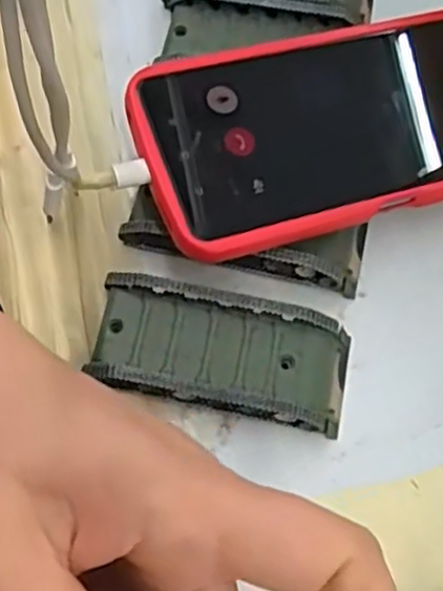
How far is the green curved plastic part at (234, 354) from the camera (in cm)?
27.6
